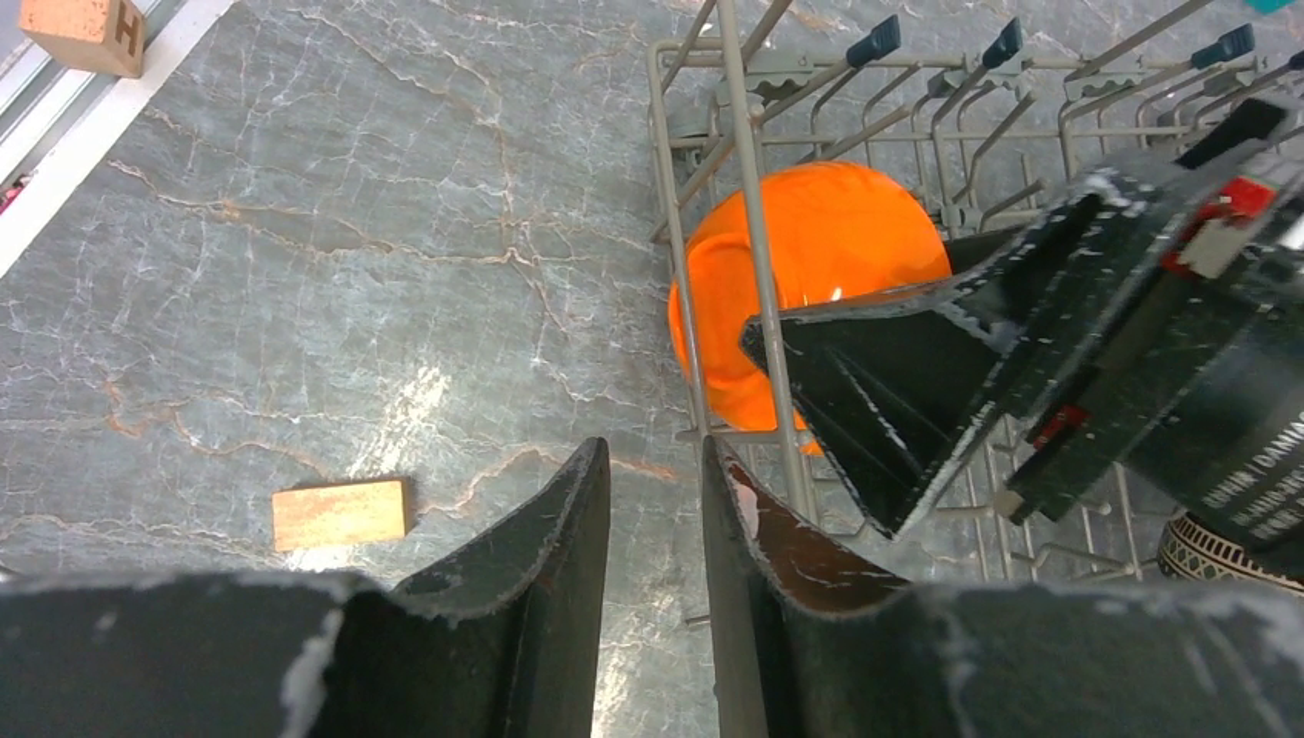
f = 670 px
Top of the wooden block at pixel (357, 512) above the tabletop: 25 millimeters.
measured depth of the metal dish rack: 393 millimeters.
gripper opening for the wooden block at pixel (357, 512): 23 millimeters.
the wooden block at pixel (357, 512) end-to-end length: 51 millimeters.
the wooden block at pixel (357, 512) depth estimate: 272 millimeters.
